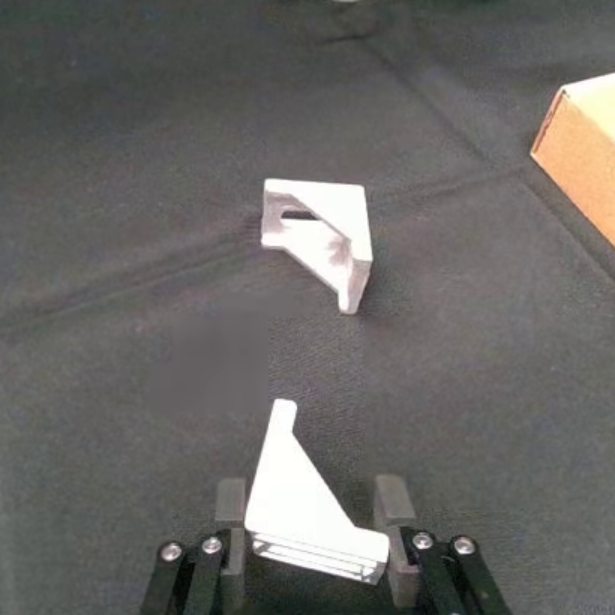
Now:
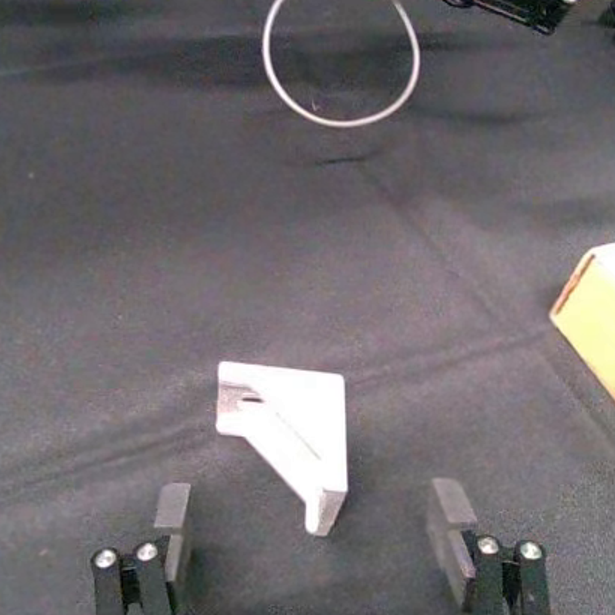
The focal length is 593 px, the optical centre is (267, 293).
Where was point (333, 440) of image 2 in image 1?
[360, 227]
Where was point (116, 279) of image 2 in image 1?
[162, 141]
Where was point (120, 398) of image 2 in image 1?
[180, 227]
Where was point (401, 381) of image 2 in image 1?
[408, 206]
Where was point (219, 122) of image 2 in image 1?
[234, 10]
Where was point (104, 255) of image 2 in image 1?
[149, 123]
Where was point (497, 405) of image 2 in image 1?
[487, 220]
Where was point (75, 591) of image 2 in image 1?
[166, 356]
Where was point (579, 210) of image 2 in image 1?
[557, 71]
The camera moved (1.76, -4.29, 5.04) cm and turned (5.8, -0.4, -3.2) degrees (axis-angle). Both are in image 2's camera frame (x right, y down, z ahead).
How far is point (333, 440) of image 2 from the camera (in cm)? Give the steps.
Match in image 1: (360, 227)
Lens distortion: small
Corrected for the turn = (360, 227) rotated by (-5.8, 0.4, 3.2) degrees = (366, 293)
Disparity in y = 293 - 440 = -147 px
Pixels from centre = 293 - 293 = 0 px
Depth = (focal length * move down - pixels from centre * move ahead) / disparity = (593 * (-4.29) - 0 * 5.04) / (-147) = (-2543.97 - 0) / (-147) = -2543.97 / (-147) = 17.3 cm
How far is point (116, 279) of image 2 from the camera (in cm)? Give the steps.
Match in image 1: (162, 141)
Lens distortion: small
Corrected for the turn = (162, 141) rotated by (-5.8, 0.4, 3.2) degrees = (175, 198)
Disparity in y = 198 - 279 = -81 px
Pixels from centre = 198 - 293 = -95 px
Depth = (focal length * move down - pixels from centre * move ahead) / disparity = (593 * (-4.29) - (-95) * 5.04) / (-81) = (-2543.97 - (-478.8)) / (-81) = -2065.17 / (-81) = 25.5 cm
